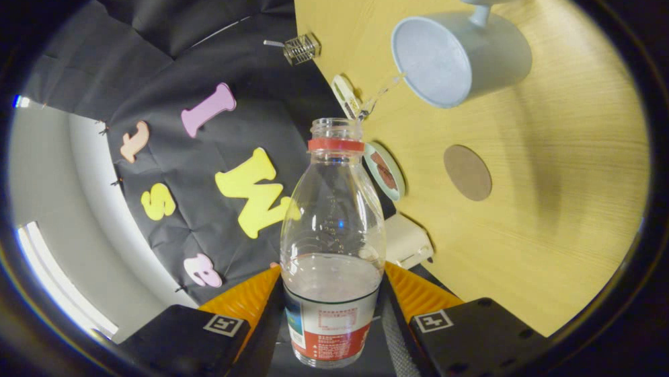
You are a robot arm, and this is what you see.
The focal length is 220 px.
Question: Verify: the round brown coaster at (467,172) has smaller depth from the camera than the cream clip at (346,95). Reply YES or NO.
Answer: YES

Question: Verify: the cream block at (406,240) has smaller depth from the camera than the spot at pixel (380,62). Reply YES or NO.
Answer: NO

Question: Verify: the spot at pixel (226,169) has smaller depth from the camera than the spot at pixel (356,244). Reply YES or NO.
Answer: NO

